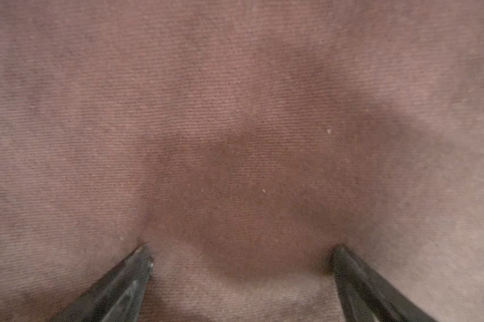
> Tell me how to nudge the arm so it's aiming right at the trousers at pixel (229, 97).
left: 0 centimeters / up: 7 centimeters
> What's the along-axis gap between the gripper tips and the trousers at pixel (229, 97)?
around 3 centimeters
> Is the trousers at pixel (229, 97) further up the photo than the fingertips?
yes
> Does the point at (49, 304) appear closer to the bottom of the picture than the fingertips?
yes
